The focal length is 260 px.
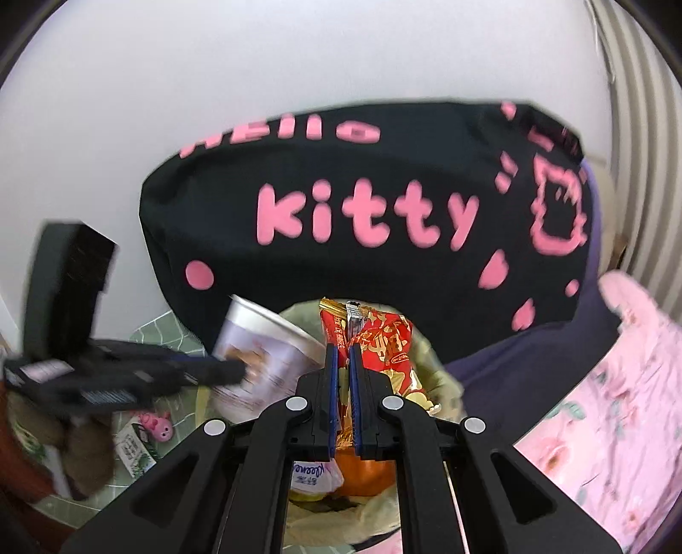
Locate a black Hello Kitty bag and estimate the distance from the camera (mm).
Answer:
(362, 204), 282 mm

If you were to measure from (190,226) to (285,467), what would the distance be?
281 millimetres

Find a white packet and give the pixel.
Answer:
[136, 451]

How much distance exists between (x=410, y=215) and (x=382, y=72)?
0.864ft

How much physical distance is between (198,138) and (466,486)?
0.42 m

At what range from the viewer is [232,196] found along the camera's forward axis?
0.27 meters

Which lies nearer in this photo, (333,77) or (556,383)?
(333,77)

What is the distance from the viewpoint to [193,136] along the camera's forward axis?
280 mm

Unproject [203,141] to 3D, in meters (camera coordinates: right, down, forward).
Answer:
(-0.188, -0.195, 0.282)

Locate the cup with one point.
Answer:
(264, 353)

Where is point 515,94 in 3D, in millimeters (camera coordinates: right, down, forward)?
(419, -461, 401)

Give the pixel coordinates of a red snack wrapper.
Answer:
[383,341]

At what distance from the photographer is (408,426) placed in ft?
0.23

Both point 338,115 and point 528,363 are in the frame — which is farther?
point 528,363

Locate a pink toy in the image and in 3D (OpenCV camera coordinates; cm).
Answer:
[157,424], at (-26.2, 19.7, 26.7)

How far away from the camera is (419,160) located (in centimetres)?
28.8

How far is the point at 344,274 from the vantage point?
29.1 cm

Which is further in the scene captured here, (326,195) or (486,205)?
(486,205)

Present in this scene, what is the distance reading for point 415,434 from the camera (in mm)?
66

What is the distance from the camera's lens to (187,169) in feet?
0.88

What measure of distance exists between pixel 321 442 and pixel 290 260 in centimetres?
22.8

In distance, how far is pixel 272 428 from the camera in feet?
0.22
